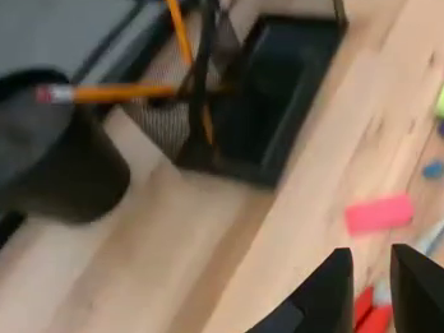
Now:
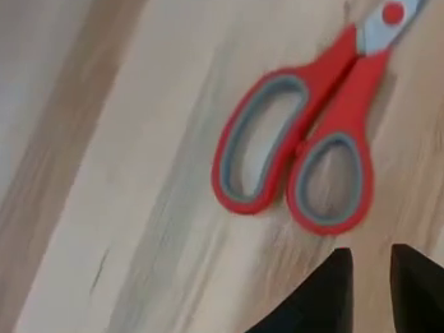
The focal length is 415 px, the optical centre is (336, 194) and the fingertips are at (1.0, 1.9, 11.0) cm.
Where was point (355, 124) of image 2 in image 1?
out of view
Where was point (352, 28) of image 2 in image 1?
[371, 287]
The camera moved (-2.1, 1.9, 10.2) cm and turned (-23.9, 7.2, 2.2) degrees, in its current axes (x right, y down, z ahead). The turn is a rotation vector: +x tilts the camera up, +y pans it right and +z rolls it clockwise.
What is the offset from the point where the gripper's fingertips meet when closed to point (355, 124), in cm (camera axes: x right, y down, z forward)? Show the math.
Match in image 1: out of view, so can't triangulate
Estimated depth ≈ 18.8 cm
Right of the camera = (x − centre x) × depth / focal length = (355 − 336) × 18.8 / 415 = 0.9 cm
Down from the camera = (y − centre y) × depth / focal length = (124 − 194) × 18.8 / 415 = -3.2 cm
From the fingertips = (right, down, depth) − fingertips = (0.9, -3.2, 18.8) − (1.0, 1.9, 11.0) = (-0.1, -5.1, 7.8) cm
Between the fingers? no
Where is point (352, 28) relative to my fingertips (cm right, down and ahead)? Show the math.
Match in image 1: (371, 287)
Lens distortion: small
Without the rotation = (371, 287) rotated by (23.9, -7.2, -2.2) degrees = (318, 111)
Parallax in y = 111 − 28 = 83 px
Pixels from centre = 111 − 194 = -83 px
Depth = (focal length × move down − pixels from centre × move ahead) / parallax = (415 × 1.9 − (-83) × 10.2) / 83 = (788.5 − (-846.6)) / 83 = 1635.1 / 83 = 19.7 cm
Right of the camera = (x − centre x) × depth / focal length = (352 − 336) × 19.7 / 415 = 0.8 cm
Down from the camera = (y − centre y) × depth / focal length = (28 − 194) × 19.7 / 415 = -7.9 cm
From the fingertips = (right, down, depth) − fingertips = (0.8, -7.9, 19.7) − (1.0, 1.9, 11.0) = (-0.2, -9.8, 8.7) cm
Between the fingers? no
